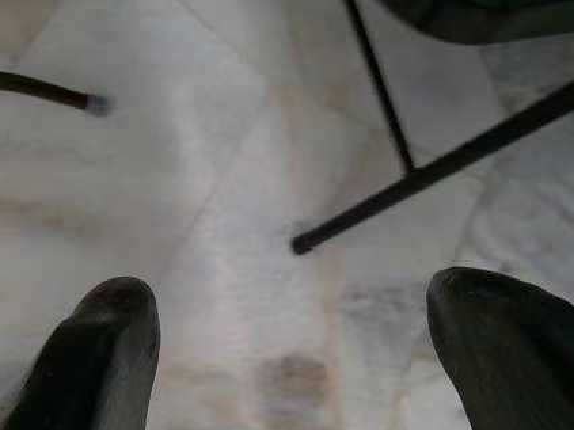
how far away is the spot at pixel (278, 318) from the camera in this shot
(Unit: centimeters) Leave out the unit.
66.1
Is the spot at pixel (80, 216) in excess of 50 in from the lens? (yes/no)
No
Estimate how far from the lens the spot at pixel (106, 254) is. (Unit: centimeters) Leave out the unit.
65.7
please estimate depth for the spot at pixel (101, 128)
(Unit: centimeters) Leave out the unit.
70.4
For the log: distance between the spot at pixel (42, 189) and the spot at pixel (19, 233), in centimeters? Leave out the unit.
6.3
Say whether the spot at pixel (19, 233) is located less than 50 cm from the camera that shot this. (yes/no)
No
